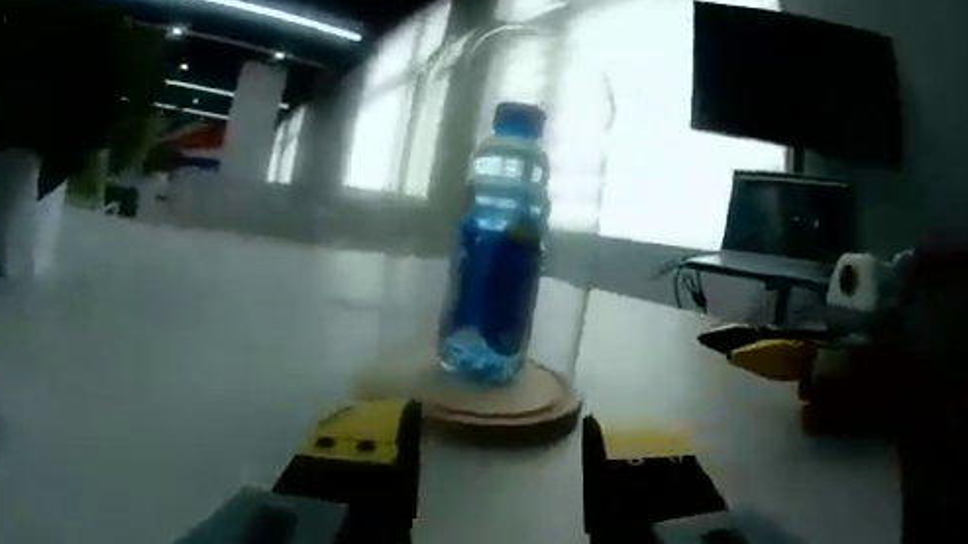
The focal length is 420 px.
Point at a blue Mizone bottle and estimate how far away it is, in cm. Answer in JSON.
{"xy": [495, 264], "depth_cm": 29.4}
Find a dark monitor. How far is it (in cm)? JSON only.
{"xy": [788, 79], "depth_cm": 83.4}
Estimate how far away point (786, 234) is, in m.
0.918
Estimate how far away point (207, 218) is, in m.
0.898
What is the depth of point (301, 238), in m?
1.069
